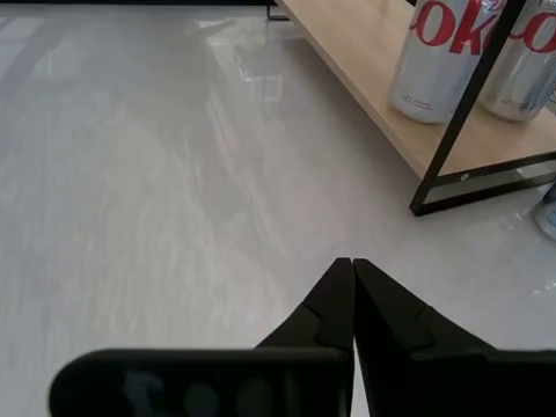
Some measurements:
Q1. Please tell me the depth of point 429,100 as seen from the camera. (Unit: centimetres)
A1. ~30.5 cm

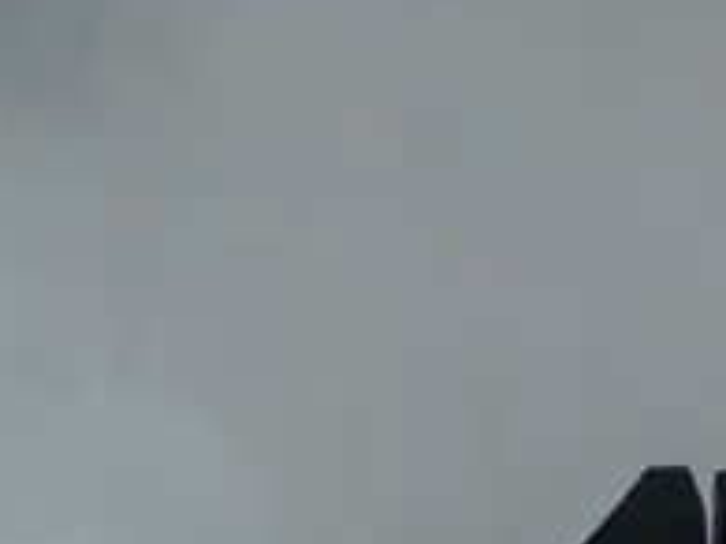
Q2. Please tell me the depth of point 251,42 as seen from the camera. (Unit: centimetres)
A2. ~38.6 cm

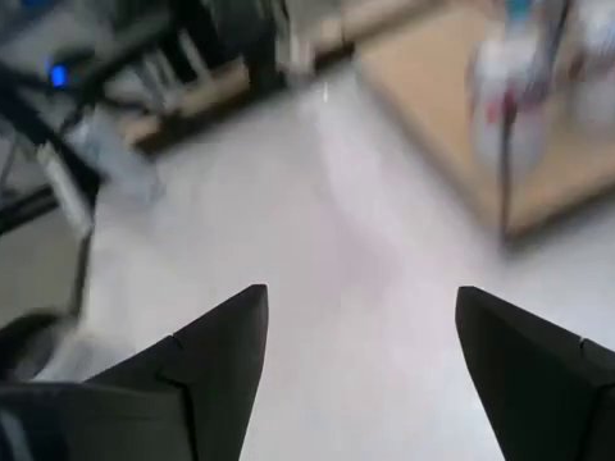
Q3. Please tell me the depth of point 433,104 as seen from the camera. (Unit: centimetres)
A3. ~50.1 cm

